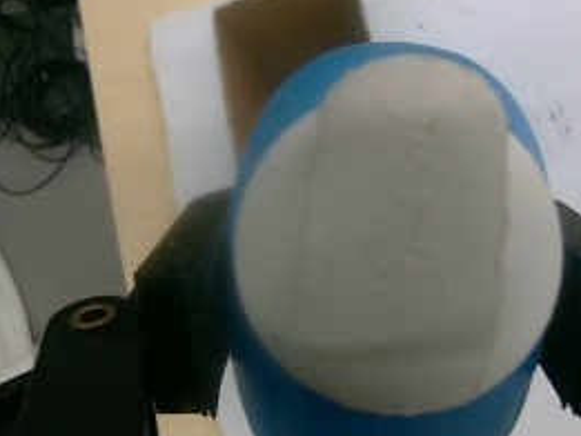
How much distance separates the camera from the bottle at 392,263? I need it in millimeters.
~66 millimeters.
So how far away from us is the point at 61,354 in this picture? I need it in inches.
~2.6 inches.
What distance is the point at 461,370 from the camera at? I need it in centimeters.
~6.7 centimeters.
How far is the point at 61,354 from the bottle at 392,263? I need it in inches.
~1.8 inches.
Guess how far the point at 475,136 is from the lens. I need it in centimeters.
~6.4 centimeters.
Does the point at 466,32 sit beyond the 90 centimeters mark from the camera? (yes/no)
No.
